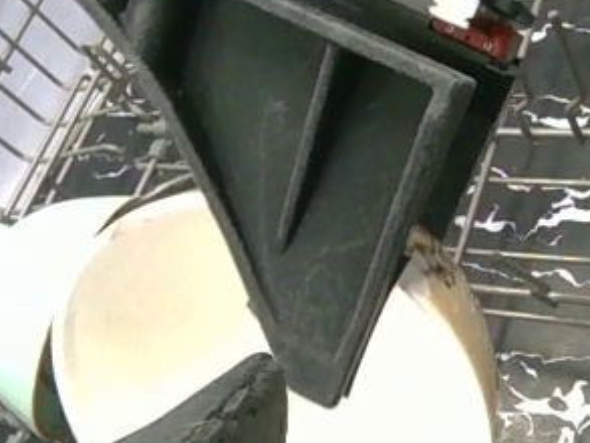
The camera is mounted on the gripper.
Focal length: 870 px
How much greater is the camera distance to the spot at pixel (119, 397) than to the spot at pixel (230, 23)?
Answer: About 6.1 centimetres.
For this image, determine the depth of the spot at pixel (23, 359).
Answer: About 38.2 centimetres.
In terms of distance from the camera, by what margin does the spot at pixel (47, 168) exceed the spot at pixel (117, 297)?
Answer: About 40.1 centimetres.
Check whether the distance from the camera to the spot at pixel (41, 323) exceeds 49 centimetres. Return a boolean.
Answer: False
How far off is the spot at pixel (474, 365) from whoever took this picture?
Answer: About 19.7 centimetres.
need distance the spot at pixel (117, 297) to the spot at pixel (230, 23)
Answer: About 8.6 centimetres.
